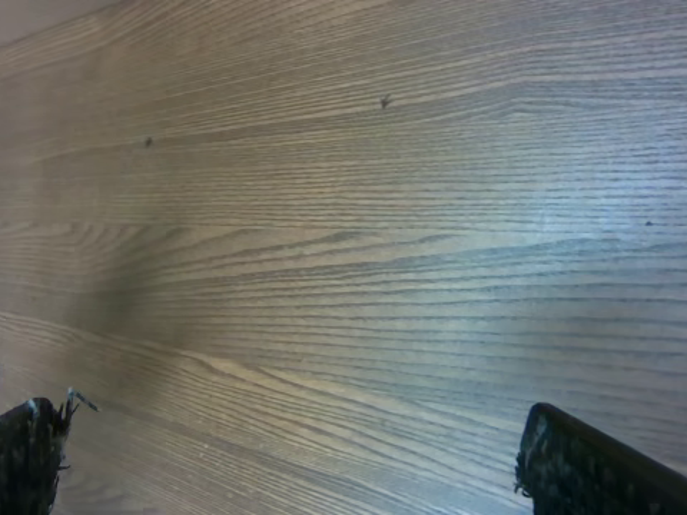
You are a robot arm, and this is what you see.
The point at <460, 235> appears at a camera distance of 33.1 centimetres.
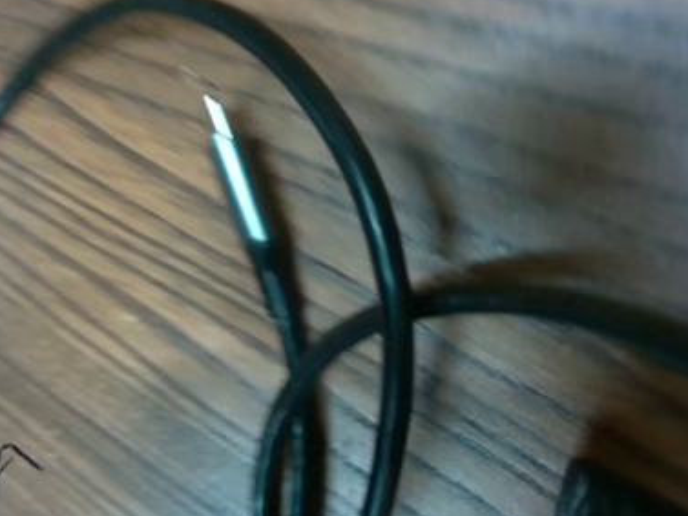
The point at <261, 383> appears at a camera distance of 12.4 centimetres.
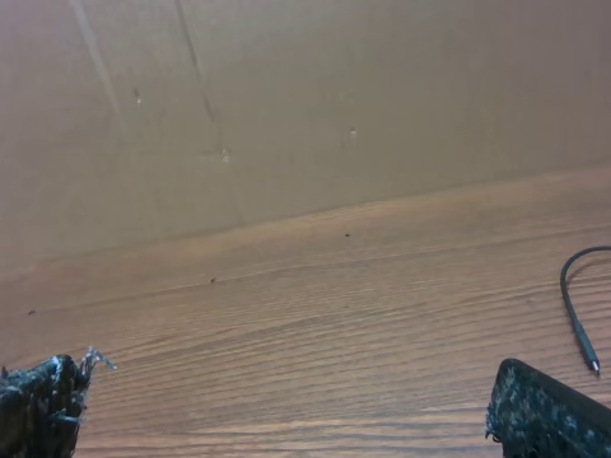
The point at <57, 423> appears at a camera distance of 8.0 centimetres.
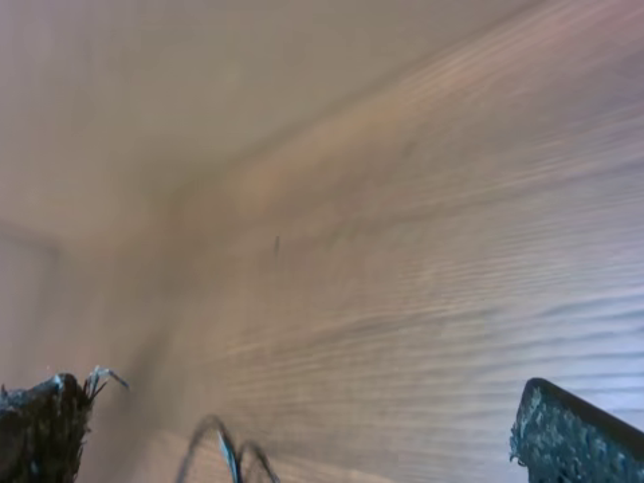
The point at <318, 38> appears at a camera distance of 42.5 centimetres.
